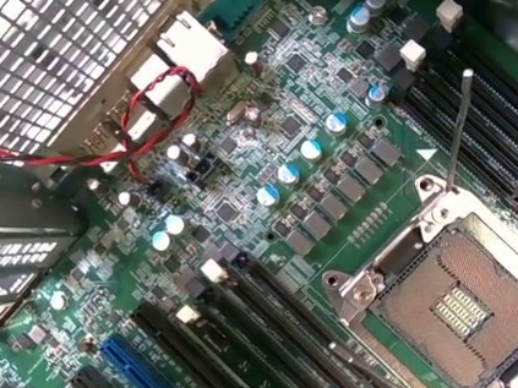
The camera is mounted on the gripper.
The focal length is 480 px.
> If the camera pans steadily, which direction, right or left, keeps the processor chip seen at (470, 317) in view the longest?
right
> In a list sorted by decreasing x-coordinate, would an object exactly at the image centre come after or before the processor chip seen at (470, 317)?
after
